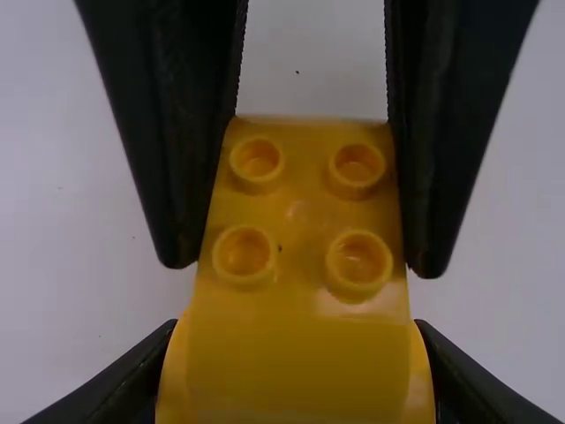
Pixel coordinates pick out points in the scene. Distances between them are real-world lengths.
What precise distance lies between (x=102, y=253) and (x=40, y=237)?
0.078 ft

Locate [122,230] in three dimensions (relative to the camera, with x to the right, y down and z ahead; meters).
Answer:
(-0.058, 0.005, 0.118)

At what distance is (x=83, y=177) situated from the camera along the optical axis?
12.7 centimetres

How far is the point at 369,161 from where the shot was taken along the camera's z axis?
6.2 centimetres

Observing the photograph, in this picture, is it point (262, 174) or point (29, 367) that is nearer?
point (262, 174)

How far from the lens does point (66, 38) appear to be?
161mm

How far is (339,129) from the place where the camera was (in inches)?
2.48

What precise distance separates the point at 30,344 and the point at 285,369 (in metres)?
0.090

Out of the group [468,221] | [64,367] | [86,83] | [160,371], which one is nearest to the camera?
[160,371]

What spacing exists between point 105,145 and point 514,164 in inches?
6.18

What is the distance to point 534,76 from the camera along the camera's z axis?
0.149 m

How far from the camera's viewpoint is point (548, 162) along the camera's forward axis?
0.424 ft

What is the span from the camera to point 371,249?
0.185 feet

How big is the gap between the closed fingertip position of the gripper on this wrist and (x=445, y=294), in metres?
0.051

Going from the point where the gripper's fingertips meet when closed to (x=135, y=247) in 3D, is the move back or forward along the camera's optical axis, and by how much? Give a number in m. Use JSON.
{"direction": "forward", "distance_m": 0.020}

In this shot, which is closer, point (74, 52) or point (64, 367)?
point (64, 367)

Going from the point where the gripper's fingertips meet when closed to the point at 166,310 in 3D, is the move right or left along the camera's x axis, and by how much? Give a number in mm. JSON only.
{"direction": "left", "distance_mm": 39}

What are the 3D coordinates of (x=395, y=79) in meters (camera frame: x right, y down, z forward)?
(0.019, -0.024, 0.061)

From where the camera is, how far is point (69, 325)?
104 mm

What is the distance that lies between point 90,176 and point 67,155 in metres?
0.015

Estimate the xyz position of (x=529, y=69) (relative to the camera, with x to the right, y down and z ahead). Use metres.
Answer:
(0.106, -0.065, 0.151)

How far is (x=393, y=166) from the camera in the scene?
0.204 ft

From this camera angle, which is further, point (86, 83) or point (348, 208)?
point (86, 83)

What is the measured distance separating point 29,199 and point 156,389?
0.092m

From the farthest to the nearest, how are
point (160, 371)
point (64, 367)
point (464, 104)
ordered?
point (64, 367) > point (160, 371) > point (464, 104)

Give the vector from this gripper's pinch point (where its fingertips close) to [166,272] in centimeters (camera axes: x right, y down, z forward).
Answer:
(-4.0, -1.6, 1.6)

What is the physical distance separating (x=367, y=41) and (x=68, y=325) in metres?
0.163
